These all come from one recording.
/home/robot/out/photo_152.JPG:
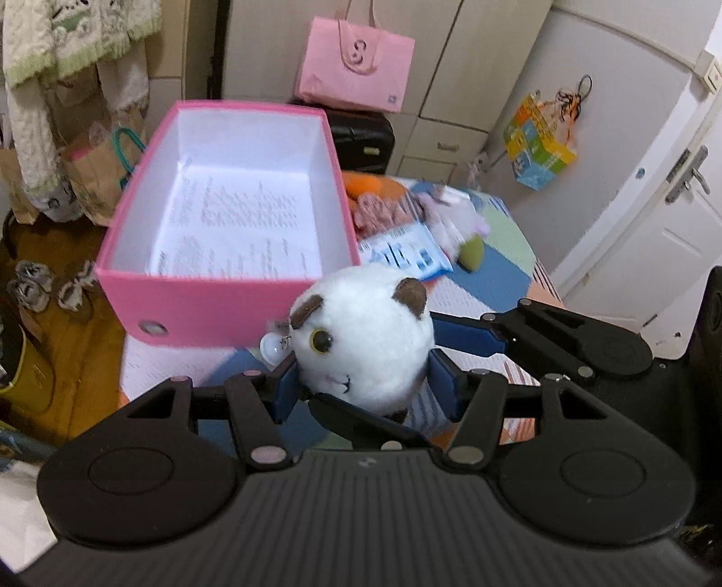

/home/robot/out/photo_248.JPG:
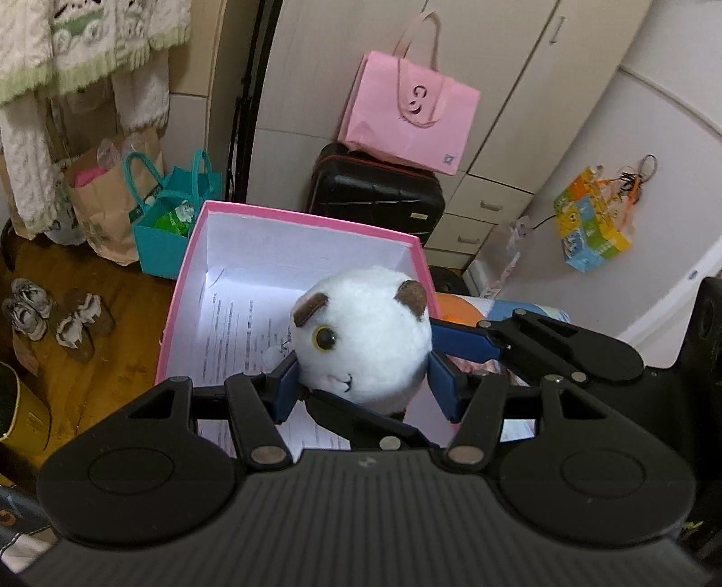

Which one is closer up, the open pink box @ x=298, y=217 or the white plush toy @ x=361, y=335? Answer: The white plush toy.
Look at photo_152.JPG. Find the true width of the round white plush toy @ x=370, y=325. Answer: Around 6.0 cm.
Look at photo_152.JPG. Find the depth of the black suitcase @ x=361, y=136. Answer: Around 93.2 cm.
